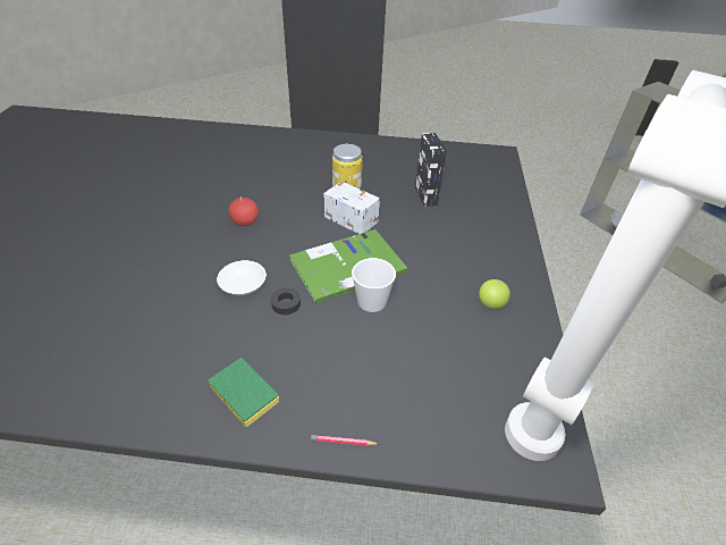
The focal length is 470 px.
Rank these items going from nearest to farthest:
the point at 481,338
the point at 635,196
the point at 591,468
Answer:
the point at 635,196, the point at 591,468, the point at 481,338

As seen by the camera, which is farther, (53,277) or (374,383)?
(53,277)

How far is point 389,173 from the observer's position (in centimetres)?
139.3

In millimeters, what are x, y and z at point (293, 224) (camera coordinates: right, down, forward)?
(-177, -122, 1204)

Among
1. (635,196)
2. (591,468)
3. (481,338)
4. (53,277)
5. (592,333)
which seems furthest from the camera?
(53,277)

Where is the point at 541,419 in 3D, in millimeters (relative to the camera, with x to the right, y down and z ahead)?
(273, 225, 727)

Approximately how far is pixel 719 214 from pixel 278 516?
1937 mm

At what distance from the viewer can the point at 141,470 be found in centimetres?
137.9

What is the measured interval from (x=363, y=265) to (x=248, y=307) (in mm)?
256

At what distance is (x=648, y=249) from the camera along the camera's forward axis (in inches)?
17.39

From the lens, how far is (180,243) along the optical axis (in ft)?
3.730

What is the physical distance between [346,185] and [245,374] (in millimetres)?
562

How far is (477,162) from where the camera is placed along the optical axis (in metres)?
1.450

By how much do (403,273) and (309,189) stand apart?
16.17 inches

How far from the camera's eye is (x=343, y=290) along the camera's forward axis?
1024 mm

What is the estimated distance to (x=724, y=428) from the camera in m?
1.535

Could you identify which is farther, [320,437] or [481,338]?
[481,338]

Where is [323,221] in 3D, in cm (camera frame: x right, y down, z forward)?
(-10.0, -12.9, 121.5)

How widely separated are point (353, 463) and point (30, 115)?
5.249 ft

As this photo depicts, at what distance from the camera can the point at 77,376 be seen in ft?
2.831

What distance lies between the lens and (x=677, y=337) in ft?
5.922

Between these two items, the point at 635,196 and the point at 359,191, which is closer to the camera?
the point at 635,196

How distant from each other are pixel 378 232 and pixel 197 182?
54.0cm
